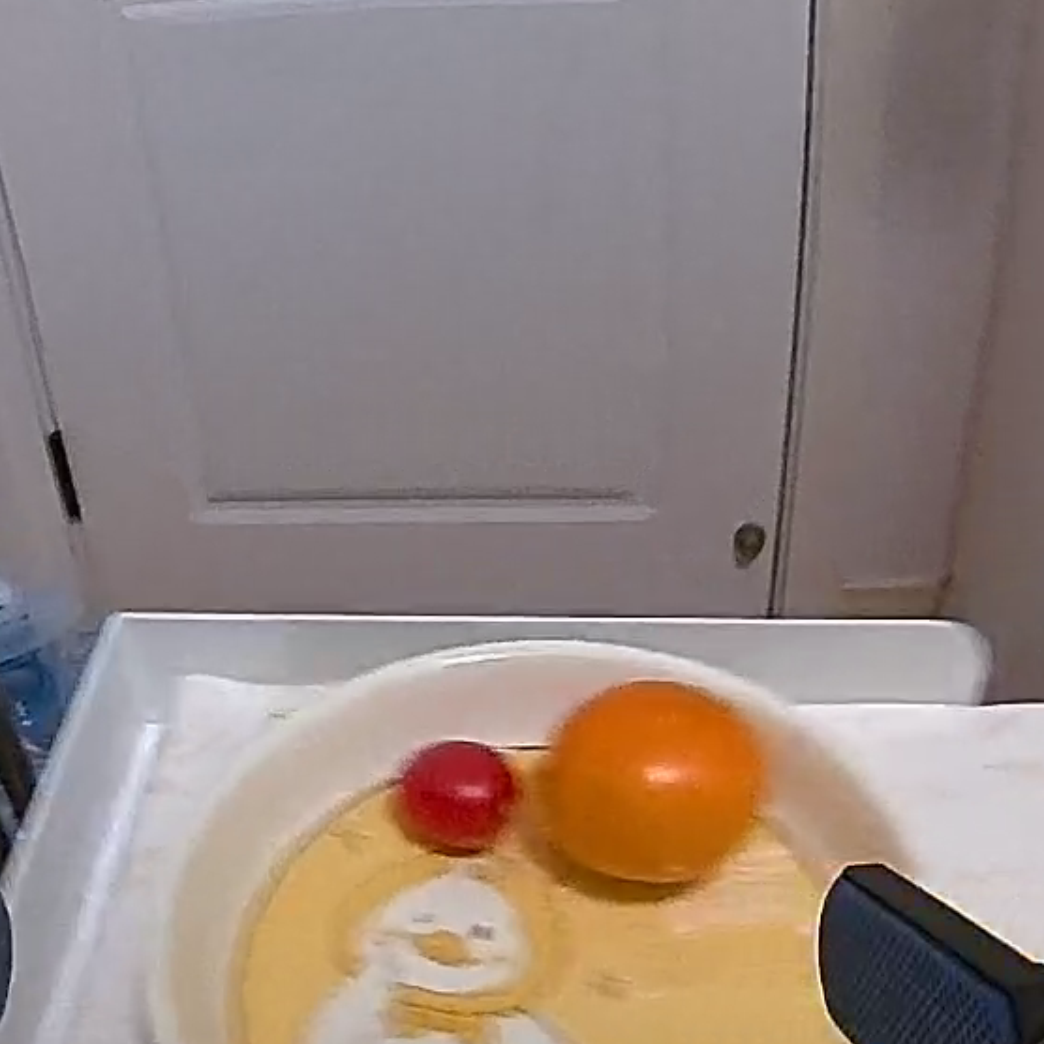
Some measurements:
Prompt: To slide the white plate at <196, 924> toward the centre of the photo, which side of it should you push on, left or right?
Response: Left

Prompt: Which side should I shove the white tray at <83, 755> from, left or right, so it slides out of the frame across the more distant side edge?
Response: Left

